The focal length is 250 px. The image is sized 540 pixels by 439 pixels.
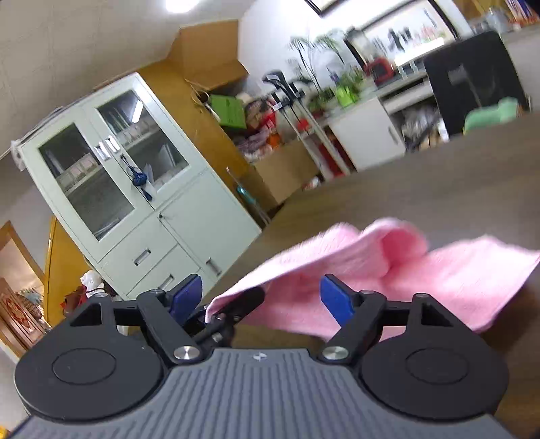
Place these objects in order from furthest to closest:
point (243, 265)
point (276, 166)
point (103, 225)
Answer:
point (276, 166), point (103, 225), point (243, 265)

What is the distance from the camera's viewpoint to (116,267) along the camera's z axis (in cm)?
103.8

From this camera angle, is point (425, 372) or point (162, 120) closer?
point (425, 372)

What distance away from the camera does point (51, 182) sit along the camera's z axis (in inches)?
34.61

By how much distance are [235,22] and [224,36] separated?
0.20 meters

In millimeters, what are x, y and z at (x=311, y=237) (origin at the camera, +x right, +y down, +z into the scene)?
(98, 33, 501)

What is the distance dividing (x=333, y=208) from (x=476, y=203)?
326 millimetres

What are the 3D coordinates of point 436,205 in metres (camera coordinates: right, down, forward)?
(0.259, -0.024, 0.308)

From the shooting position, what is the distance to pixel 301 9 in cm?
150.7

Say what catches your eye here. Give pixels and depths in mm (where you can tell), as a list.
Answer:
- towel (422,277)
- table (439,189): 329 mm

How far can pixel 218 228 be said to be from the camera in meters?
1.37

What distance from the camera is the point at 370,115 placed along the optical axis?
4.388 ft

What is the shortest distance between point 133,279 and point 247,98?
1.90 metres

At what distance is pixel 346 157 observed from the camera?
1.64m

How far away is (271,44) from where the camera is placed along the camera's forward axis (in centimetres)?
189.6

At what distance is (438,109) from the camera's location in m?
1.15

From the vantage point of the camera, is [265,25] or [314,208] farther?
[265,25]

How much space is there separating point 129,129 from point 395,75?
171.6cm
